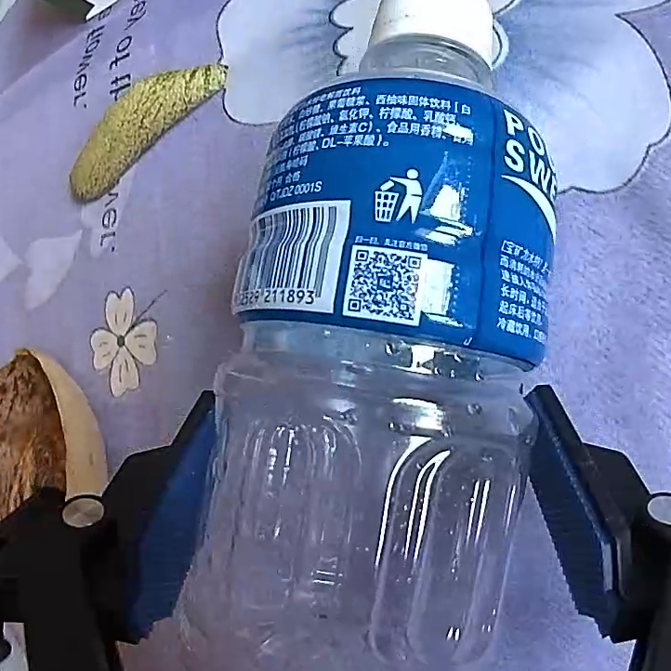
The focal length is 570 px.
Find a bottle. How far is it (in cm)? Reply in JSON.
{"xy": [376, 423], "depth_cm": 9.0}
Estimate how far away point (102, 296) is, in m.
0.210
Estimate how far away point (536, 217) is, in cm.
10.7
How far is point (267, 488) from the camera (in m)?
0.092
